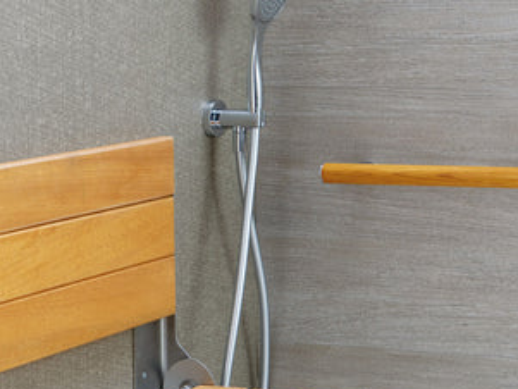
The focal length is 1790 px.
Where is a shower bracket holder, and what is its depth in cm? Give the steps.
Location: (228, 117)
Endpoints: (202, 117), (264, 119)
Apparent size = √((264 − 202)² + (119 − 117)²) = 62 px
True size ≈ 10.5 cm
Distance = focal length × true size / apparent size = 1790 × 10.5 / 62 = 303.1 cm
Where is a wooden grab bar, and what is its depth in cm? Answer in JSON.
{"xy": [499, 178], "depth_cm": 305.0}
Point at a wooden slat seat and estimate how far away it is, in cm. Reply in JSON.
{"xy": [93, 290], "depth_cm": 268.5}
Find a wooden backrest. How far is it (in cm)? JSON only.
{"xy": [62, 252], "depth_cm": 260.8}
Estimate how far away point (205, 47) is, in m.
3.040
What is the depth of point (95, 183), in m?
2.682
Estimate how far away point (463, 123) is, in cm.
313.6
